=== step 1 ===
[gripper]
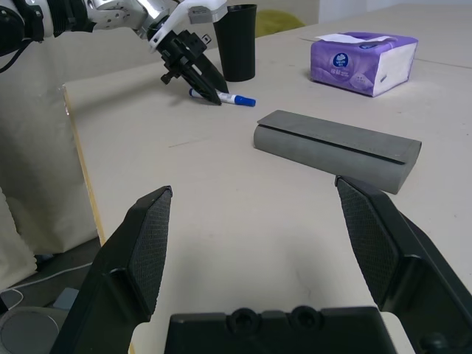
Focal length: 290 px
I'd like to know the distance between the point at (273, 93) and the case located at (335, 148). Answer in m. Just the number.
0.230
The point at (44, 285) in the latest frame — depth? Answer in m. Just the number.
1.097
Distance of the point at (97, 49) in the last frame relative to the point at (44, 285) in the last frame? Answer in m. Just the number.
0.893
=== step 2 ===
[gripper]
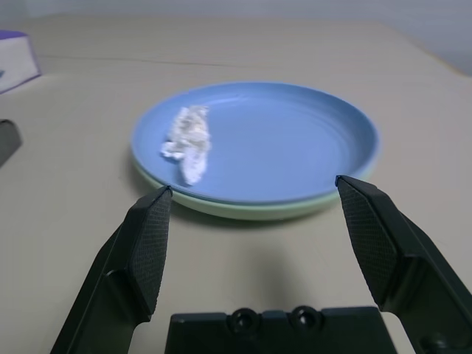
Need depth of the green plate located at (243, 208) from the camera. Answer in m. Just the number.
0.169
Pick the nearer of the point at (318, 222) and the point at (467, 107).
point at (318, 222)
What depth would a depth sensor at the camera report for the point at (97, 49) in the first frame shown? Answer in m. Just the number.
0.945
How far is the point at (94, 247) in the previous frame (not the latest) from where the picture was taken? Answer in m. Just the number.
1.242
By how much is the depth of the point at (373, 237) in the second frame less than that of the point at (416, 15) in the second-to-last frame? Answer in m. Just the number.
0.772
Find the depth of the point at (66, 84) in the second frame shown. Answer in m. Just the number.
0.388
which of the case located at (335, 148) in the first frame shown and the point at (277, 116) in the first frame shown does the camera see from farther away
point at (277, 116) in the first frame shown
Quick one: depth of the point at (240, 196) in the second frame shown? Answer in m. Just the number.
0.206
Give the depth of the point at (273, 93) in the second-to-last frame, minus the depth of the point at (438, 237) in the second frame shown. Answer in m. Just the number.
0.288
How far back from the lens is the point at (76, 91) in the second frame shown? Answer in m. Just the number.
0.369
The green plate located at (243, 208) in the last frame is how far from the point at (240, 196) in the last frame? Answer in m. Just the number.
0.036
